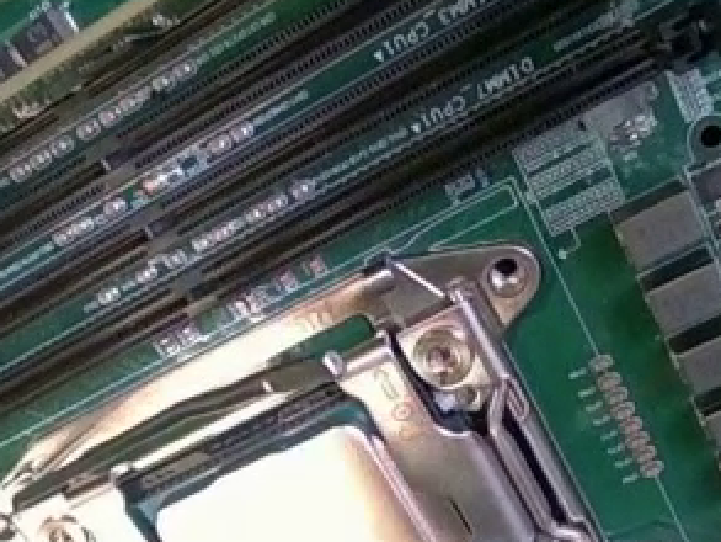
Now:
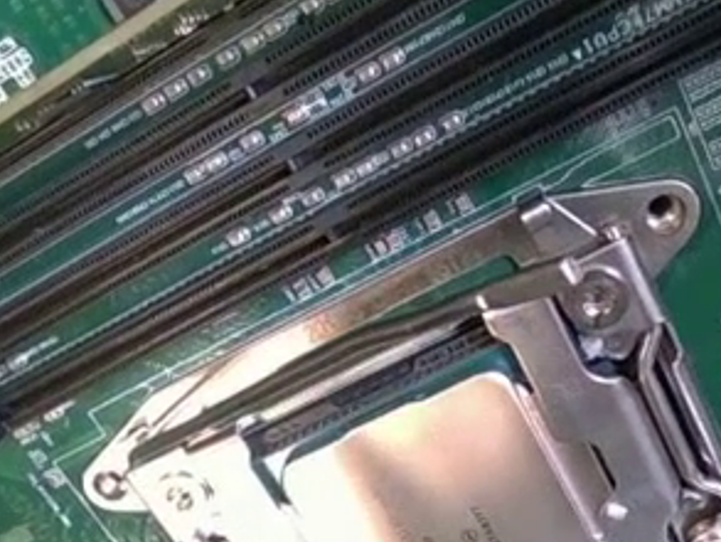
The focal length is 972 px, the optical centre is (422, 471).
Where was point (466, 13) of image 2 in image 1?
[308, 90]
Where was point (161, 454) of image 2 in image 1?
[42, 499]
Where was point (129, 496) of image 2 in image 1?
[17, 537]
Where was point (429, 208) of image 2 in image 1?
[285, 269]
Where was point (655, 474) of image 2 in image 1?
[510, 521]
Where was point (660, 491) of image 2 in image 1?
[515, 537]
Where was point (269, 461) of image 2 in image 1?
[144, 507]
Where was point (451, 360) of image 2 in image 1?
[312, 413]
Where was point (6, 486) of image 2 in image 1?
out of view
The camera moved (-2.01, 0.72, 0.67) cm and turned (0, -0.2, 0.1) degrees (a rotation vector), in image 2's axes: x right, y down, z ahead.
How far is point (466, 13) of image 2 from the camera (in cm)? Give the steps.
In image 1: (308, 90)
Lens distortion: small
With the camera's turn undone = (308, 90) rotated by (0, 0.2, -0.1) degrees = (311, 90)
Parallax in x = 311 - 466 = -155 px
Pixels from centre = 311 - 422 = -111 px
Depth = (focal length * move right - pixels from centre * move ahead) / parallax = (972 * (-2.01) - (-111) * 0.67) / (-155) = (-1953.72 - (-74.37)) / (-155) = -1879.35 / (-155) = 12.1 cm
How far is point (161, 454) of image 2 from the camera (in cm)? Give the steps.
In image 1: (42, 499)
Lens distortion: small
With the camera's turn undone = (42, 499) rotated by (0, 0.2, -0.1) degrees = (46, 500)
Parallax in x = 46 - 161 = -115 px
Pixels from centre = 46 - 422 = -376 px
Depth = (focal length * move right - pixels from centre * move ahead) / parallax = (972 * (-2.01) - (-376) * 0.67) / (-115) = (-1953.72 - (-251.92)) / (-115) = -1701.8 / (-115) = 14.8 cm
